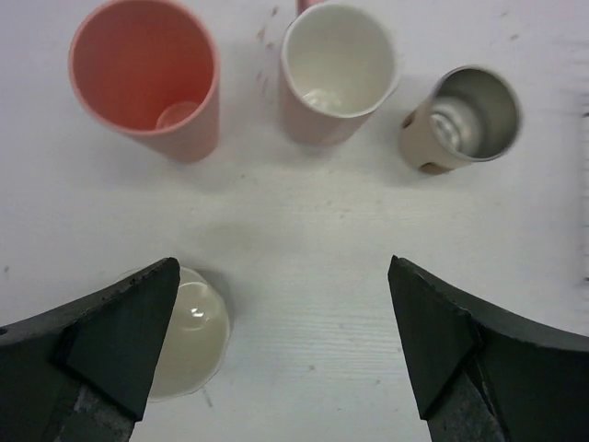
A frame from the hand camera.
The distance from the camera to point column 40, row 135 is 32 cm.
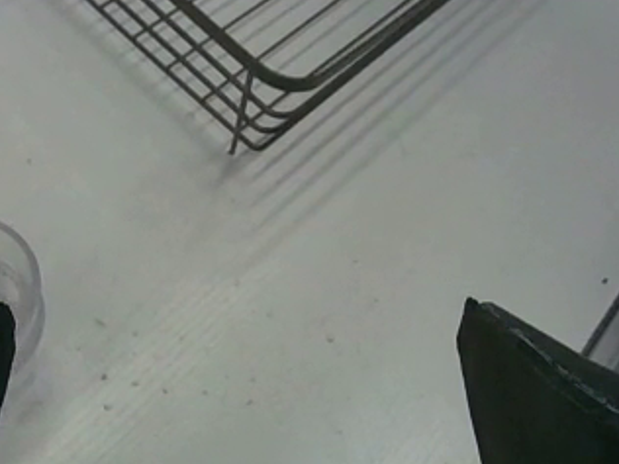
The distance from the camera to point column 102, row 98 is 46 cm.
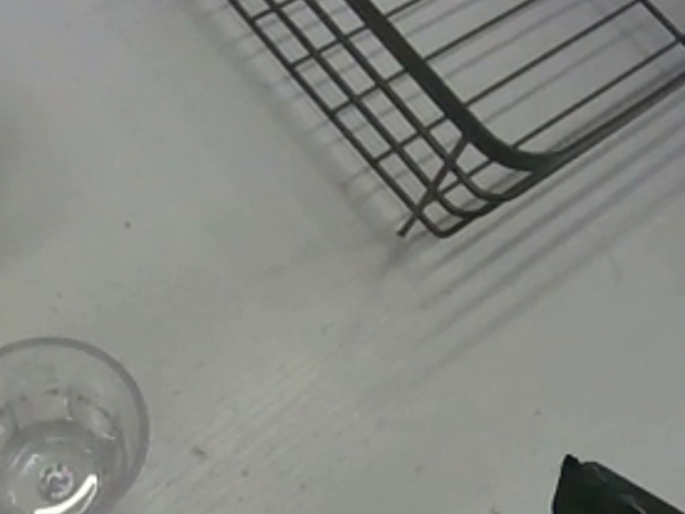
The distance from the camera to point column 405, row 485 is 39 cm.
